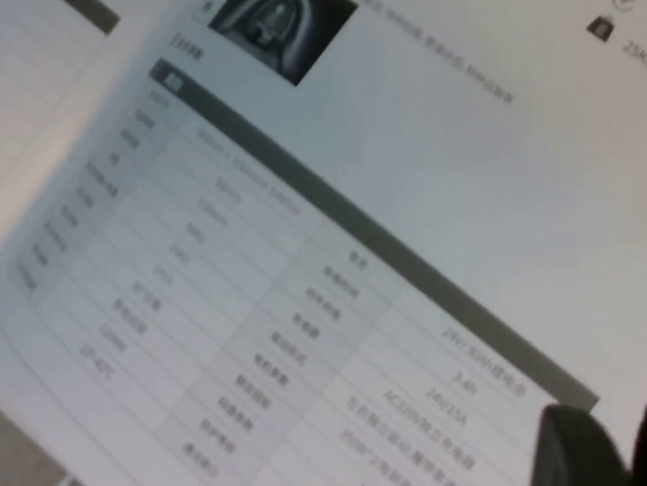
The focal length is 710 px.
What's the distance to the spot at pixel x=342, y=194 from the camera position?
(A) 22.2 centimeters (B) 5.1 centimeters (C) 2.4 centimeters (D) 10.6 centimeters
(A)
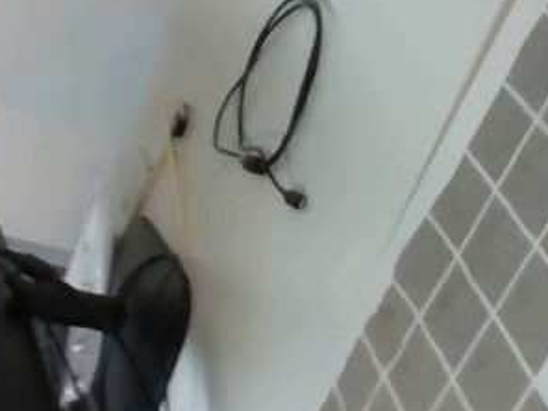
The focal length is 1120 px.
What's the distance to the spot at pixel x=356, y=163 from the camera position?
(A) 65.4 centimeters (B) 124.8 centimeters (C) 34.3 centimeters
(A)
